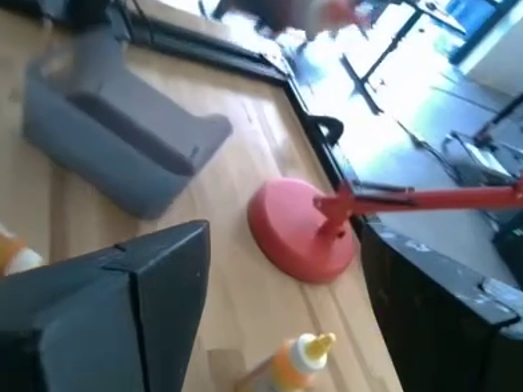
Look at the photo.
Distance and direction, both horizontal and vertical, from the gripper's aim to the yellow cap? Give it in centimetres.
right by 3.9 cm and down by 18.3 cm
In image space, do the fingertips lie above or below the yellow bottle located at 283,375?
above
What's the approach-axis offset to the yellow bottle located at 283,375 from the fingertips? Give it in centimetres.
around 15.7 cm
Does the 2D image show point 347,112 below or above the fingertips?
above
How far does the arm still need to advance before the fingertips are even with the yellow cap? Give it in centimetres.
around 15.5 cm
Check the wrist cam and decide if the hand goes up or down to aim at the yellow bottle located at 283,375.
down
